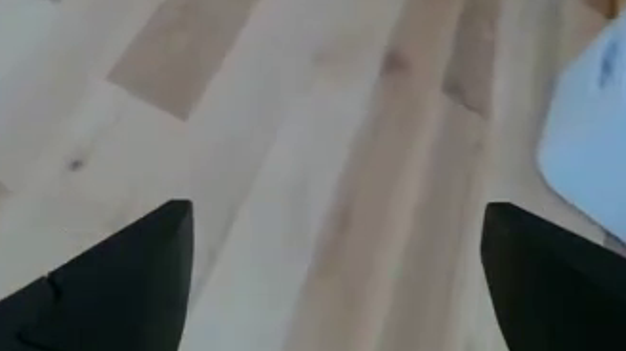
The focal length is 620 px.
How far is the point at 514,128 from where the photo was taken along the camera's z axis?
421mm

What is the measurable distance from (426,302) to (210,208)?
12.3 cm

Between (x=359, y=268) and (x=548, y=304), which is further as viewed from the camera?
(x=359, y=268)

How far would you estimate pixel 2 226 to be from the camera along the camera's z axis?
25.7 cm

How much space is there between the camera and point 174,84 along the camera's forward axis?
32.3cm

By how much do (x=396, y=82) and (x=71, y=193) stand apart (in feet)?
0.692

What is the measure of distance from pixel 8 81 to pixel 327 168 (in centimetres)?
16.8

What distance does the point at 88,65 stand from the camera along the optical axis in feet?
1.005

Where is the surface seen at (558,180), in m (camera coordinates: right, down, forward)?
(0.155, 0.002, 0.402)

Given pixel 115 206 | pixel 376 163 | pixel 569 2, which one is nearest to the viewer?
pixel 115 206

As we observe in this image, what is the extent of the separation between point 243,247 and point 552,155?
8.47 inches

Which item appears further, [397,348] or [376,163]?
[376,163]

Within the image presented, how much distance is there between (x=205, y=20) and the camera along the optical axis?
351 mm

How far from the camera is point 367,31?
1.323 feet

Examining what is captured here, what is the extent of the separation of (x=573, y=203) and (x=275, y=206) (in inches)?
8.05

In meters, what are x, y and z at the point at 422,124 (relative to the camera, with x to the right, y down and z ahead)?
(0.067, -0.032, 0.387)

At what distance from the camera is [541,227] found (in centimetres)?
9.5

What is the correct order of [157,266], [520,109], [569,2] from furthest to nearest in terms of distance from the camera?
[569,2]
[520,109]
[157,266]

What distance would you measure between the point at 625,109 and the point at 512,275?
292mm

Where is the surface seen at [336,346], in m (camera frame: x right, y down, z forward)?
(0.011, 0.079, 0.299)

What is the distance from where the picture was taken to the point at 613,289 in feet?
0.247

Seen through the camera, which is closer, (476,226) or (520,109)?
(476,226)

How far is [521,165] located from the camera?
408 mm
